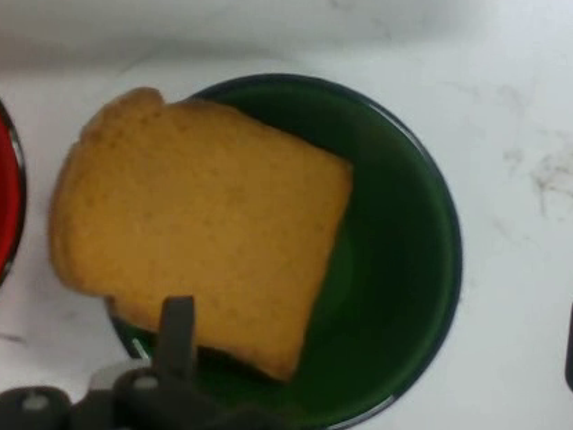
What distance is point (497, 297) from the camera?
0.429 meters

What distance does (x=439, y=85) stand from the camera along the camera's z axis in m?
0.436

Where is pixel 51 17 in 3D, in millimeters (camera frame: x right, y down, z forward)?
(-122, -103, 426)

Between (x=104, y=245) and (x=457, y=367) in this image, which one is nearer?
(x=104, y=245)

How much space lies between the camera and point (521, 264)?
43.1 cm

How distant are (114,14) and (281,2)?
0.088 metres

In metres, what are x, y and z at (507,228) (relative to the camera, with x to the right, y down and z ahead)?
(0.111, 0.007, 0.432)

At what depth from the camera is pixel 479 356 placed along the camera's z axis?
1.397ft

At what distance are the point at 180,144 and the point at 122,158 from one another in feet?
0.087

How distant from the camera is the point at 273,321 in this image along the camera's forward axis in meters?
0.386

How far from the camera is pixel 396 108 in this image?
1.424 feet

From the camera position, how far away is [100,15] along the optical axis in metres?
0.428

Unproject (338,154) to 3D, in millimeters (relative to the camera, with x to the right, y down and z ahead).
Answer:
(25, -29, 402)

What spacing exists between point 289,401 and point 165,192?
0.113 meters

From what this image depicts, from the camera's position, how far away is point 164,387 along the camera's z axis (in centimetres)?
12.7

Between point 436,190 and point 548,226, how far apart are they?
88 mm

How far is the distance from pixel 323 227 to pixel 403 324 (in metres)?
0.057

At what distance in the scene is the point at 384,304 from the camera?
405 millimetres

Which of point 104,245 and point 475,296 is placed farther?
point 475,296

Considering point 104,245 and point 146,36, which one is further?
point 146,36

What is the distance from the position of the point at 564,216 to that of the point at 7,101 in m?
0.289
